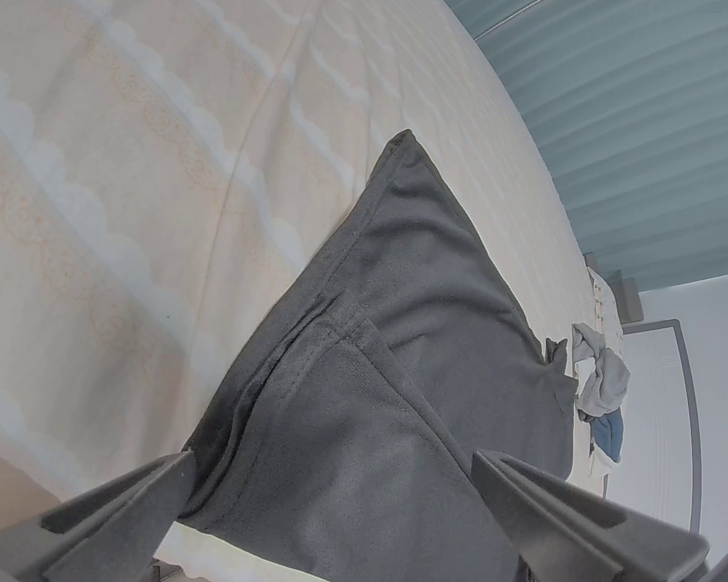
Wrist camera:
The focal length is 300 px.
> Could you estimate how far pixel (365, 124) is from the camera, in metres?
Close to 0.232 m.
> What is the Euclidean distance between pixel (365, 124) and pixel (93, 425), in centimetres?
Around 26.3 cm.
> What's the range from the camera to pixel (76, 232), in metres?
Depth: 0.084 m.
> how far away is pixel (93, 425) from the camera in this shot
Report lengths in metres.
About 0.077 m.
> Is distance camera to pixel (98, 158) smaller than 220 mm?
Yes.
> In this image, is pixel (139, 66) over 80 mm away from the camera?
Yes.
